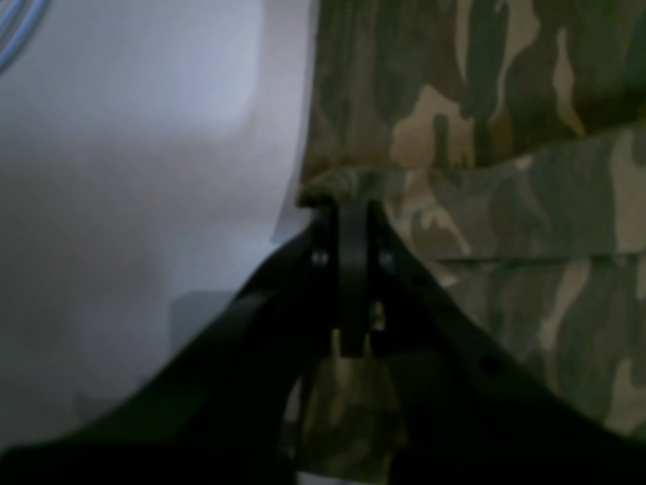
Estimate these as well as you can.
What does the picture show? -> A dark gripper reaches down to a folded piece of camouflage fabric on a pale surface.
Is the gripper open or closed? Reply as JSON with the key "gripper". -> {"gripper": "closed"}
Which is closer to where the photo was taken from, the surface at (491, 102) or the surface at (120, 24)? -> The surface at (491, 102) is nearer the lens.
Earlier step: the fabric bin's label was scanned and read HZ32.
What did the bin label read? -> It read HZ32.
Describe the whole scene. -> A camouflage-patterned cloth in greens, browns and tan lies with a fold across it on a pale grey surface. A black gripper reaches in from the bottom, its tips together at the cloth's left edge. Part of a curved, bluish-white object shows in the top left corner, and the lighting is dim.
